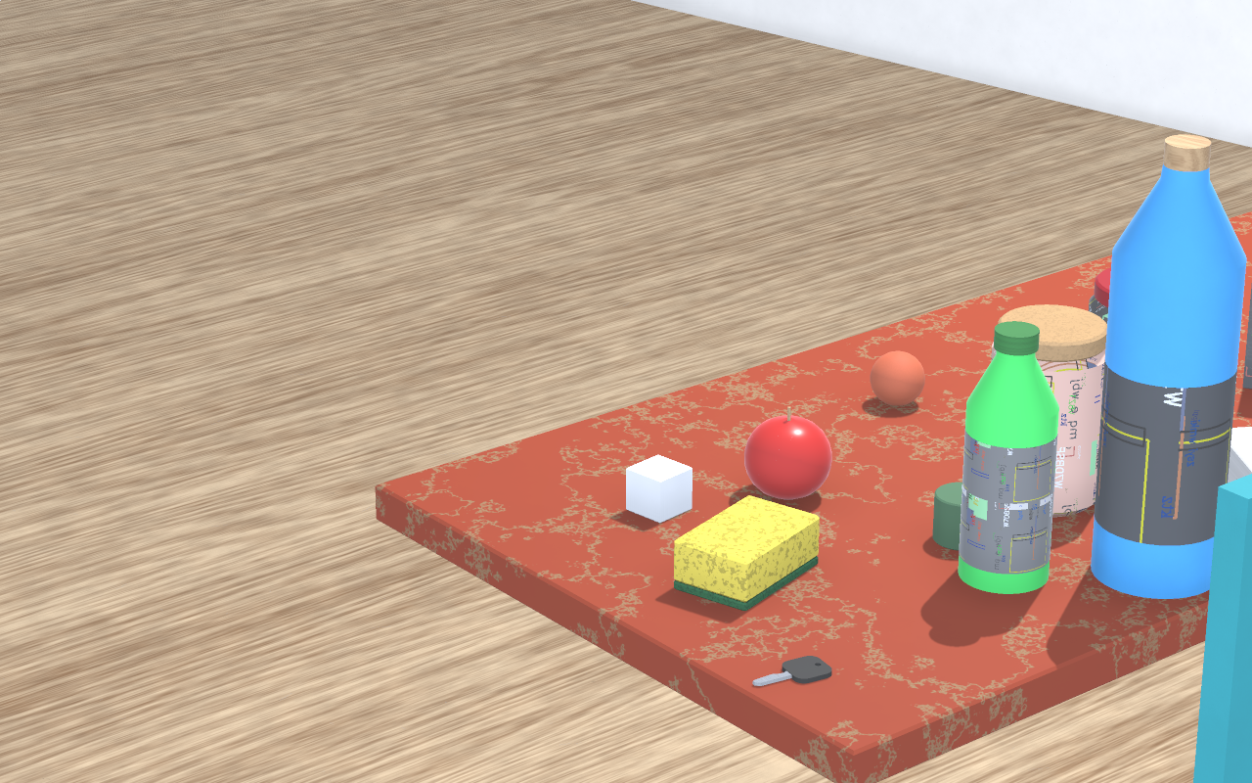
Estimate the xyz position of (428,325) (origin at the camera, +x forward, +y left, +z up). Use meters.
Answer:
(4.907, 0.317, 0.106)

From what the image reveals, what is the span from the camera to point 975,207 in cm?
545.3

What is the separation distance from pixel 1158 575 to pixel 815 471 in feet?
0.875

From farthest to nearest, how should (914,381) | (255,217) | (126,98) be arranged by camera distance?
1. (126,98)
2. (255,217)
3. (914,381)

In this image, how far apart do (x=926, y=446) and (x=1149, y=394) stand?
12.44 inches

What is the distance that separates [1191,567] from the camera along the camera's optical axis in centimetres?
207.0

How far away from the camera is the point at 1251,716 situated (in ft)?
5.309

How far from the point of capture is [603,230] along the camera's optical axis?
5331mm

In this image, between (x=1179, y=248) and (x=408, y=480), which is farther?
(x=408, y=480)

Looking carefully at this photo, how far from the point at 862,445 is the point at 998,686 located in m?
0.390

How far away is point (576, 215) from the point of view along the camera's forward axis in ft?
17.722

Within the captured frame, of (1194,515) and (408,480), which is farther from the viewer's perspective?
(408,480)

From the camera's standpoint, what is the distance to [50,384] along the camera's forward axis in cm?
467.4

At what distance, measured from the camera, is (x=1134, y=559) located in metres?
2.070

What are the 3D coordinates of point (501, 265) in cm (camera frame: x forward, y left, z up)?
(516.5, 21.1, 21.2)

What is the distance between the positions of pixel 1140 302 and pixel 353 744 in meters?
1.827

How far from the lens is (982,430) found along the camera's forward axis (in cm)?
204.5
